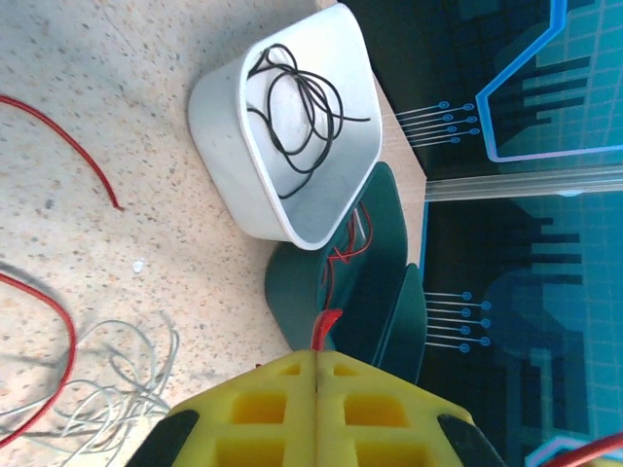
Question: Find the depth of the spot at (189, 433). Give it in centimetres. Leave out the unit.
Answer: 5.7

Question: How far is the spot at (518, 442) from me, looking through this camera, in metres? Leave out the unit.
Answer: 0.678

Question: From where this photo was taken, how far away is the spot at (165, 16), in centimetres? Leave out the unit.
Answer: 26.5

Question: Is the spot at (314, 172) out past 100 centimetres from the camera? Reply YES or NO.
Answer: NO

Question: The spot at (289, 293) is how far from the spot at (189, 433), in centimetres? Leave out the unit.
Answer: 27.3

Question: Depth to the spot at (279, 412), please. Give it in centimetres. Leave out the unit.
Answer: 7.0

